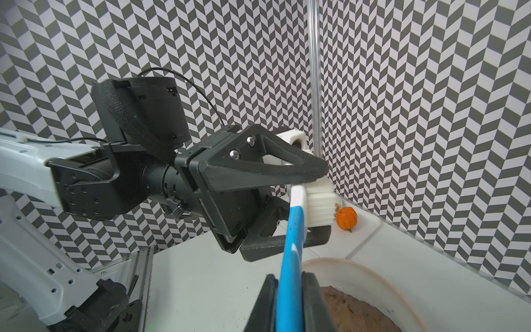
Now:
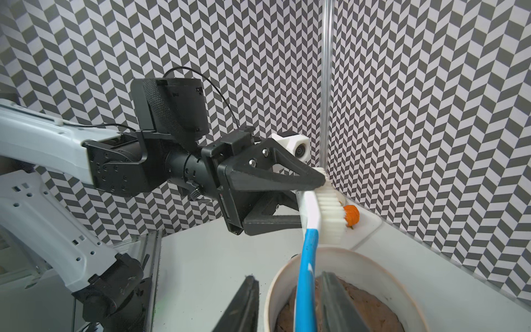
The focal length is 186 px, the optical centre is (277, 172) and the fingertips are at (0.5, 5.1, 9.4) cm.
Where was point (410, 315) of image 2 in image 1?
[413, 329]
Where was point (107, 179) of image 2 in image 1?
[77, 203]
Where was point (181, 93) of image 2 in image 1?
[148, 95]
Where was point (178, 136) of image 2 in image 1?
[149, 146]
